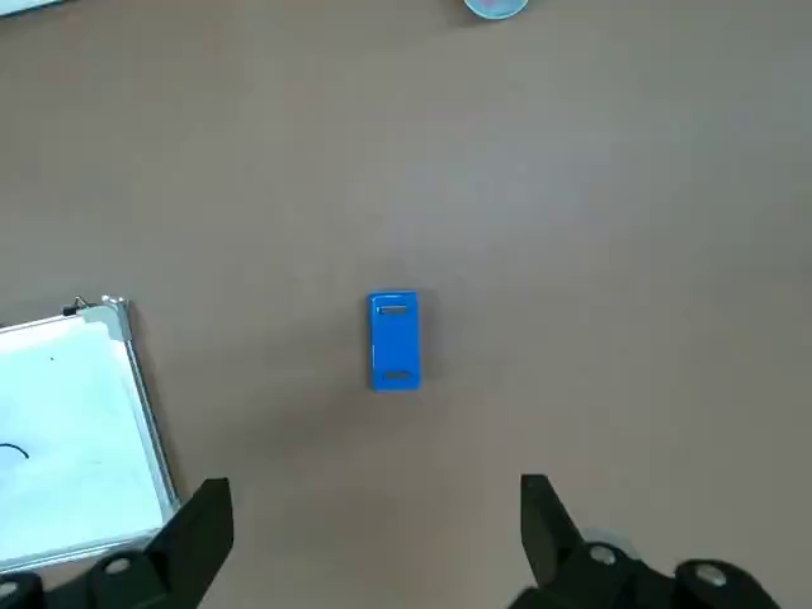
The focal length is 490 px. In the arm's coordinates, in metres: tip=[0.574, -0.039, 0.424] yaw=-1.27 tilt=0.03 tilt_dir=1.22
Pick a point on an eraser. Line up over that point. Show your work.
Eraser: at (395, 339)
Spot straight below the gripper: (410, 322)
Gap right in the picture ≈ -0.017 m
Gap up in the picture ≈ -0.018 m
Picture right, in the arm's axes = (cos(yaw), sin(yaw)) = (cos(-1.27), sin(-1.27)) = (0.296, -0.955)
Picture up, in the arm's axes = (-sin(yaw), cos(yaw)) = (0.955, 0.296)
Move = gap right × picture right + gap up × picture up = -0.017 × (0.296, -0.955) + (-0.018) × (0.955, 0.296) = (-0.022, 0.011) m
Goal = tip + move = (0.574, -0.039) + (-0.022, 0.011) = (0.552, -0.028) m
Length of the move = √((-0.022)² + 0.011²) = 0.025 m
Already lined up (within 0.02 m)? 0.025 ≥ 0.02, so no
